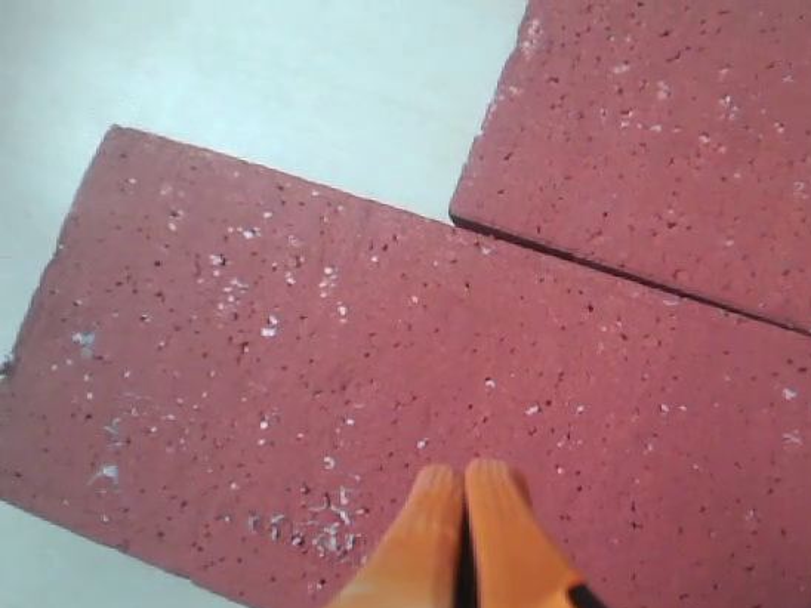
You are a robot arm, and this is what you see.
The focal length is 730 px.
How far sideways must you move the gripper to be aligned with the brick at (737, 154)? 7.5 cm to the right
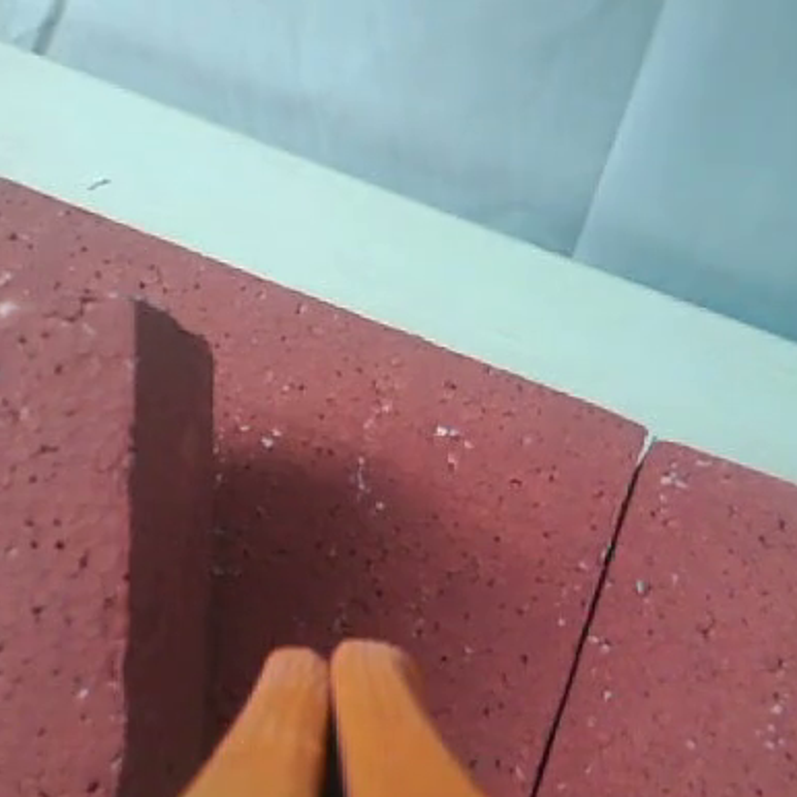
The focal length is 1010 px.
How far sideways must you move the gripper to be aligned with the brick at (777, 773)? 9.0 cm to the right
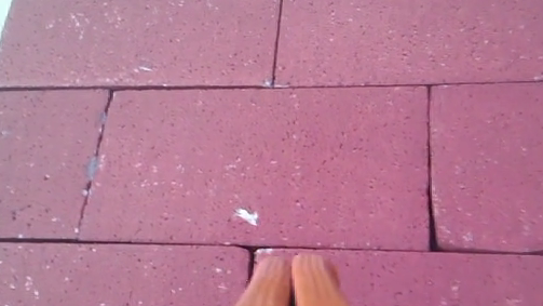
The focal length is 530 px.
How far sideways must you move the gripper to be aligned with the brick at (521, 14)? 16.4 cm to the right
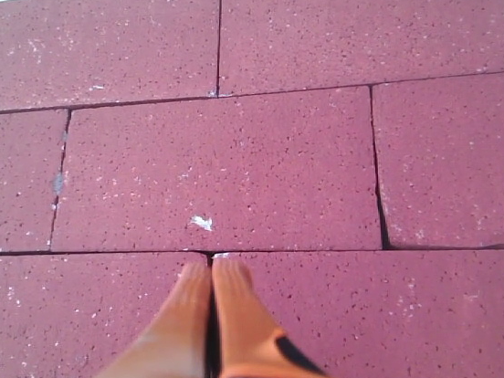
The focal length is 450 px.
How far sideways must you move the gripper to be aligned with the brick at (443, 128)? 15.3 cm to the right
